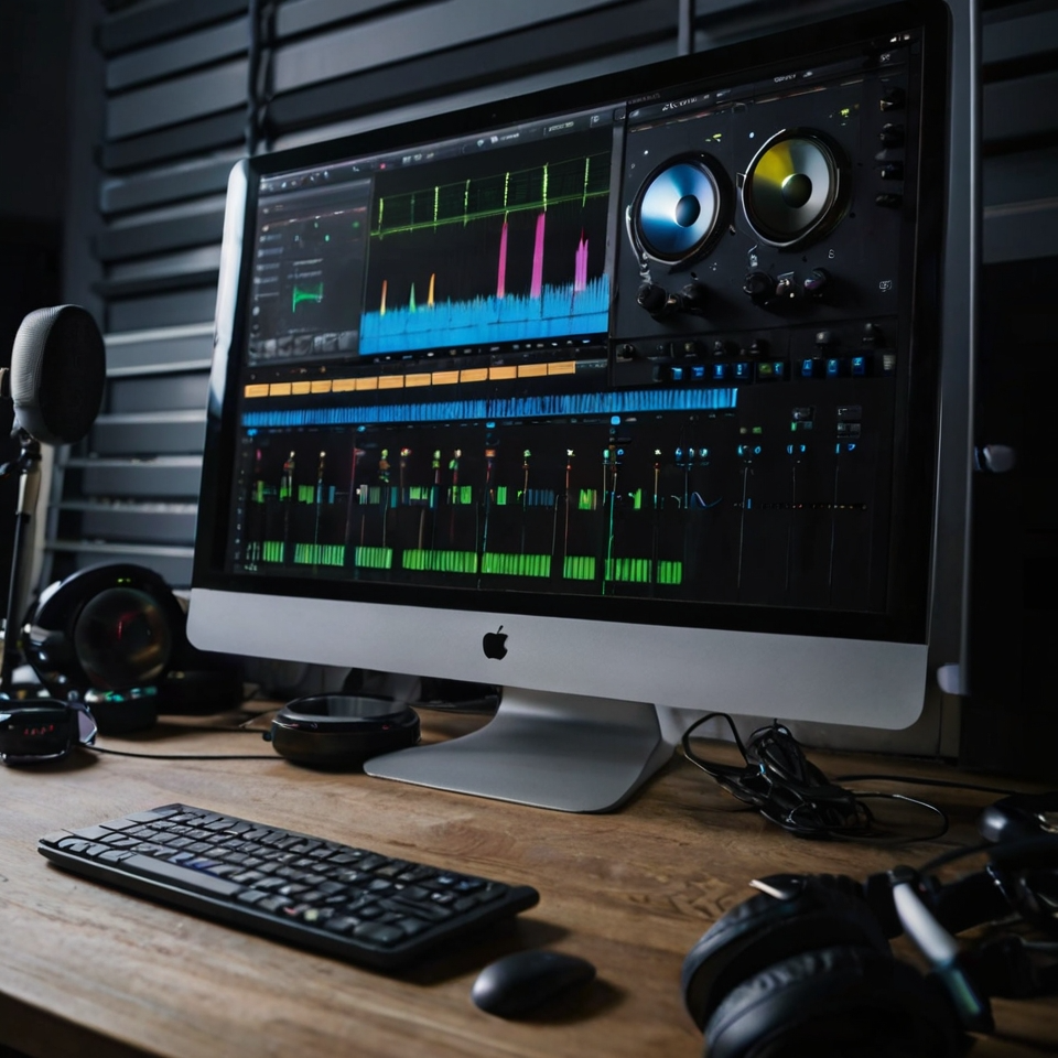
| proximity winner the aluminum monitor stand at (542, 754) vs the black computer keyboard | black computer keyboard |
| the mesh pop filter vs the headphone ear cup at (774, 938) closest | headphone ear cup |
| the mesh pop filter span across (cm) | 9 |
| the headphone ear cup at (774, 938) longest visible dimension (cm) | 10 |
| viewer distance to the black computer mouse at (529, 981) (cm) | 75 |
